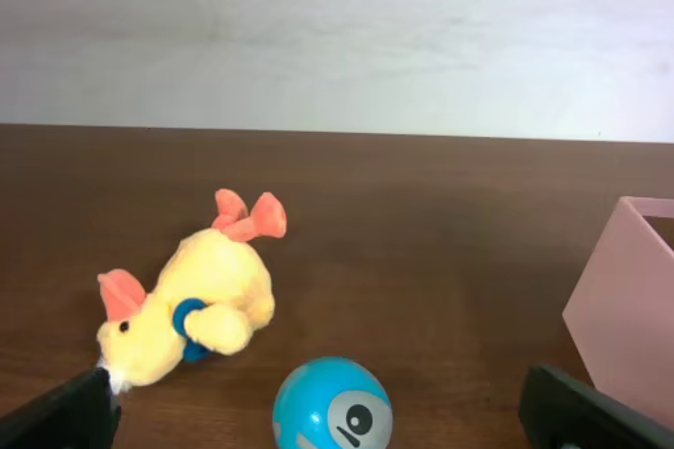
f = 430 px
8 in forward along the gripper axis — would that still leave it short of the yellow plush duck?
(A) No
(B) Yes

(A) No

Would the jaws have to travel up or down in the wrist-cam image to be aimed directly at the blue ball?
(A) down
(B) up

(A) down

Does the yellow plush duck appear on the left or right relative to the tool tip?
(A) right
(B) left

(B) left

